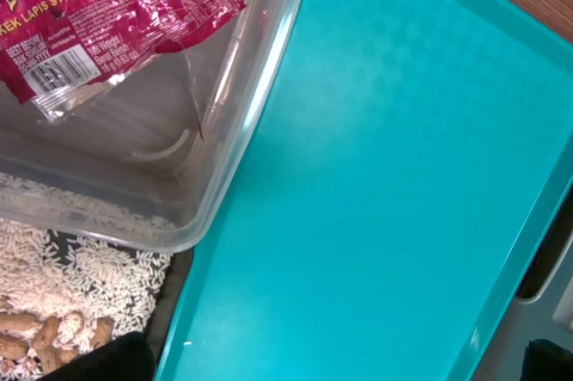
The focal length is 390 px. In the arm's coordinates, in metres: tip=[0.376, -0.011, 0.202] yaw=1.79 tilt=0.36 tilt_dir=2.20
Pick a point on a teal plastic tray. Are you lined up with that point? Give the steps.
Teal plastic tray: at (431, 120)
Going straight down, the gripper lands at: (244, 177)
Offset right in the image ≈ 0.149 m
Offset up in the image ≈ 0.039 m
Image right, in the arm's axes = (cos(yaw), sin(yaw)) = (cos(1.79), sin(1.79)) = (-0.217, 0.976)
Image up, in the arm's axes = (-sin(yaw), cos(yaw)) = (-0.976, -0.217)
Move = offset right * image right + offset up * image up = 0.149 * (-0.217, 0.976) + 0.039 * (-0.976, -0.217) = (-0.070, 0.137) m
New position = tip + move = (0.376, -0.011) + (-0.070, 0.137) = (0.306, 0.126) m
Length of the move = sqrt((-0.070)^2 + 0.137^2) = 0.154 m
Lined up (within 0.02 m)? 0.154 >= 0.02, so no
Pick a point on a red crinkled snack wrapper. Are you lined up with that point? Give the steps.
Red crinkled snack wrapper: at (52, 43)
Going straight down, the gripper lands at: (244, 177)
Offset right in the image ≈ -0.095 m
Offset up in the image ≈ 0.083 m
Image right, in the arm's axes = (cos(yaw), sin(yaw)) = (cos(1.79), sin(1.79)) = (-0.217, 0.976)
Image up, in the arm's axes = (-sin(yaw), cos(yaw)) = (-0.976, -0.217)
Move = offset right * image right + offset up * image up = -0.095 * (-0.217, 0.976) + 0.083 * (-0.976, -0.217) = (-0.060, -0.111) m
New position = tip + move = (0.376, -0.011) + (-0.060, -0.111) = (0.316, -0.122) m
Length of the move = sqrt((-0.060)^2 + (-0.111)^2) = 0.126 m
Lined up (within 0.02 m)? 0.126 >= 0.02, so no
